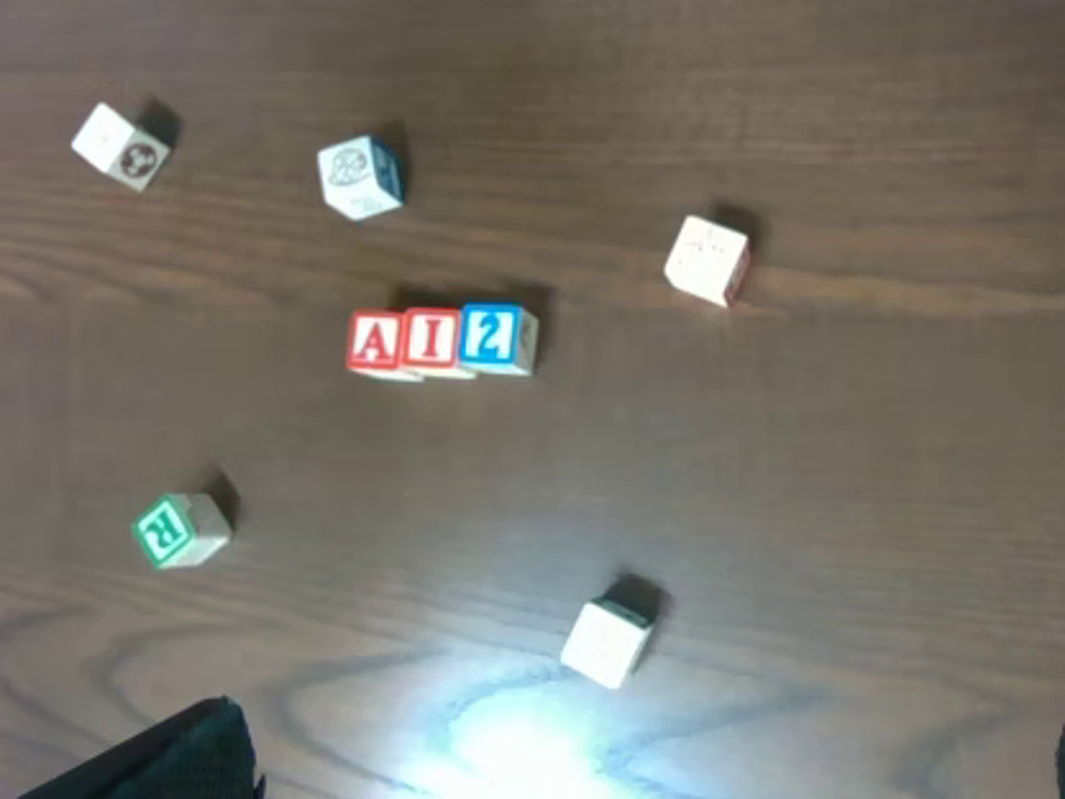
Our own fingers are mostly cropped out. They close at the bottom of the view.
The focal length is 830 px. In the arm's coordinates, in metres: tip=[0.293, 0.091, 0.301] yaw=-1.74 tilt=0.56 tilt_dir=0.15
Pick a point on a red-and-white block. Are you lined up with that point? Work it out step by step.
Red-and-white block: at (375, 359)
Going straight down, the gripper lands at: (775, 596)
Error right in the picture ≈ -0.195 m
Error up in the picture ≈ 0.117 m
Picture right, in the arm's axes = (cos(yaw), sin(yaw)) = (cos(-1.74), sin(-1.74)) = (-0.168, -0.986)
Picture up, in the arm's axes = (-sin(yaw), cos(yaw)) = (0.986, -0.168)
Move = error right · picture right + error up · picture up = -0.195 · (-0.168, -0.986) + 0.117 · (0.986, -0.168) = (0.148, 0.173) m
Goal = tip + move = (0.293, 0.091) + (0.148, 0.173) = (0.441, 0.264) m
Length of the move = √(0.148² + 0.173²) = 0.228 m
Lined up (within 0.02 m)? 0.228 ≥ 0.02, so no
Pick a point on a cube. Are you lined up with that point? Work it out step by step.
Cube: at (710, 254)
Going straight down, the gripper lands at: (775, 596)
Error right in the picture ≈ -0.026 m
Error up in the picture ≈ 0.158 m
Picture right, in the arm's axes = (cos(yaw), sin(yaw)) = (cos(-1.74), sin(-1.74)) = (-0.168, -0.986)
Picture up, in the arm's axes = (-sin(yaw), cos(yaw)) = (0.986, -0.168)
Move = error right · picture right + error up · picture up = -0.026 · (-0.168, -0.986) + 0.158 · (0.986, -0.168) = (0.160, -0.001) m
Goal = tip + move = (0.293, 0.091) + (0.160, -0.001) = (0.453, 0.090) m
Length of the move = √(0.160² + (-0.001)²) = 0.160 m
Lined up (within 0.02 m)? 0.160 ≥ 0.02, so no
